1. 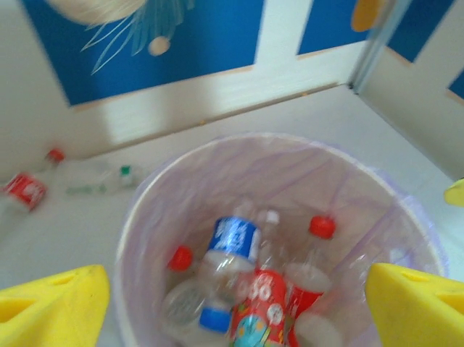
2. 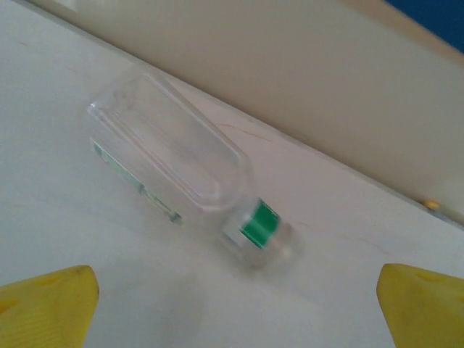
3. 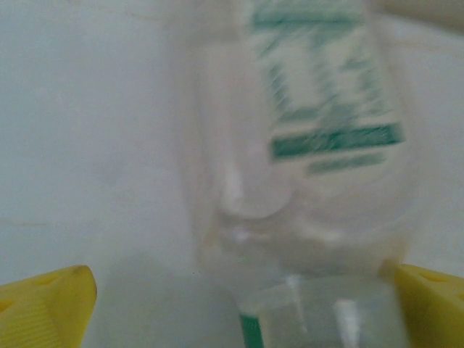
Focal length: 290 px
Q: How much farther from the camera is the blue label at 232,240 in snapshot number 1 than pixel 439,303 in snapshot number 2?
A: 25.1 centimetres
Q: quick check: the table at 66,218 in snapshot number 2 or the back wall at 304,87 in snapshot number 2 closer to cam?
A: the table
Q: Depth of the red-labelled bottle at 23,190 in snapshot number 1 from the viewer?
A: 50.7 centimetres
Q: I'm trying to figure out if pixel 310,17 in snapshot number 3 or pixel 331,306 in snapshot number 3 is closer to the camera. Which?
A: pixel 331,306 in snapshot number 3
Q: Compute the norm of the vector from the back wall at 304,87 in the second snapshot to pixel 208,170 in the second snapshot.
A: 11.7 centimetres
